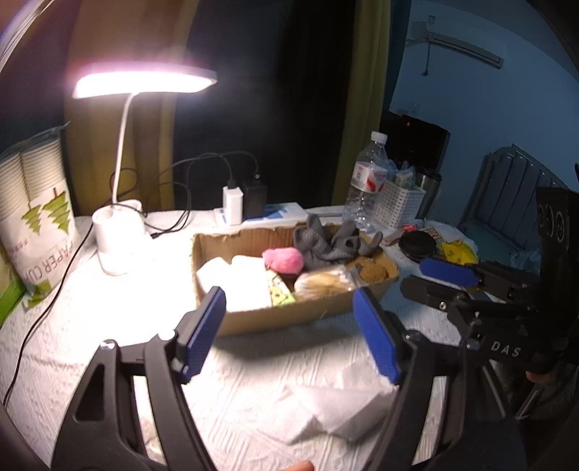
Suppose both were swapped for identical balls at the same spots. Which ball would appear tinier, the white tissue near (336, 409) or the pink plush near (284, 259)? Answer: the pink plush
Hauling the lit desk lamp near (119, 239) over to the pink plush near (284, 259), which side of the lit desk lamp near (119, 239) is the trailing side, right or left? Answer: left
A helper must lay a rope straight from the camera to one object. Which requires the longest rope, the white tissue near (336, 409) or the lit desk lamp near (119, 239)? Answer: the lit desk lamp
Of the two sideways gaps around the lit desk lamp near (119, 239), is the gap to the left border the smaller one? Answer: yes
